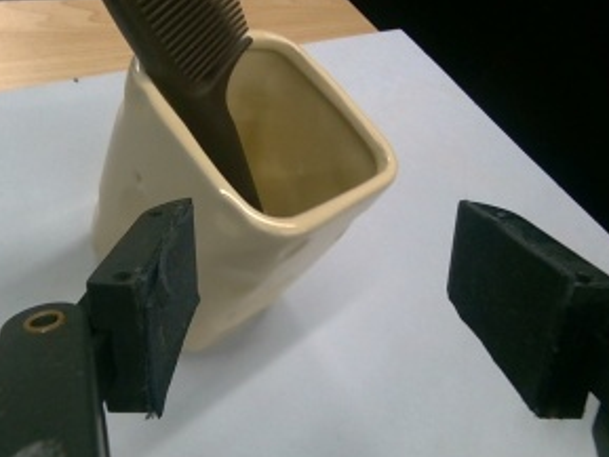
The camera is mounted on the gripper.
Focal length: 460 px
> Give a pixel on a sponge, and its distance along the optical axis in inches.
can't see any sponge
